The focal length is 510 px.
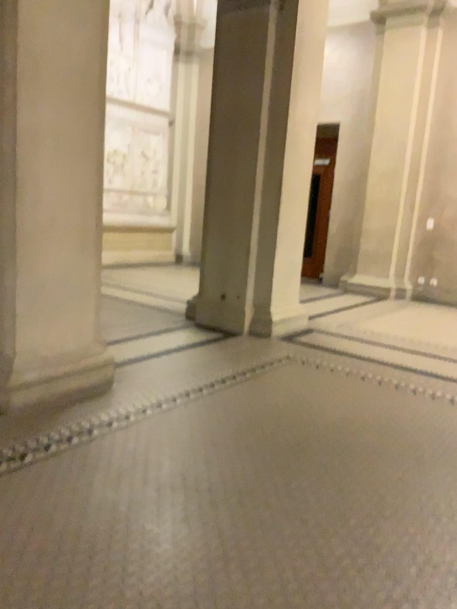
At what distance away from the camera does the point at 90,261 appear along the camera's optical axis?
10.3 feet

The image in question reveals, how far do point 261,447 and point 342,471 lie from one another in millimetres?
399

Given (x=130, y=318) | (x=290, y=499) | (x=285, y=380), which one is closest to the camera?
(x=290, y=499)

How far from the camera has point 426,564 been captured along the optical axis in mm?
1756

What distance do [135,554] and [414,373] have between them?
2.72m

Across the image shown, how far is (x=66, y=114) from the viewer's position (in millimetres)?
2828

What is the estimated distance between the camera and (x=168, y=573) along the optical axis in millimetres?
1608

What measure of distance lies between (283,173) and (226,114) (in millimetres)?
782

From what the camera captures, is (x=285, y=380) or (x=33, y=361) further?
(x=285, y=380)

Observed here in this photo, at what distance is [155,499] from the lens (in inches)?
78.8

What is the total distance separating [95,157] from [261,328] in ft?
7.82

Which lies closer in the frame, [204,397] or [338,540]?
[338,540]

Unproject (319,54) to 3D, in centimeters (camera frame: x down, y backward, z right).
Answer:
(-230, -483, 86)

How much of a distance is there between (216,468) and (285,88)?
353 centimetres

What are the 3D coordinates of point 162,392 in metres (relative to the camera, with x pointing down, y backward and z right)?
(0.58, -3.12, -0.40)

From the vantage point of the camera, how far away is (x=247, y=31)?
4.58m

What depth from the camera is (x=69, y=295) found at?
3066 mm

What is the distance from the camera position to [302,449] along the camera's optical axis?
2.51 m

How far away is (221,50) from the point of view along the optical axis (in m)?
4.77

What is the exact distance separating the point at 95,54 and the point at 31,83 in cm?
45

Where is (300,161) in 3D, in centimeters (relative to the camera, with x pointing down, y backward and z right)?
(-130, -488, 69)

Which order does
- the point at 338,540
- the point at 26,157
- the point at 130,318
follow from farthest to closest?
the point at 130,318 → the point at 26,157 → the point at 338,540
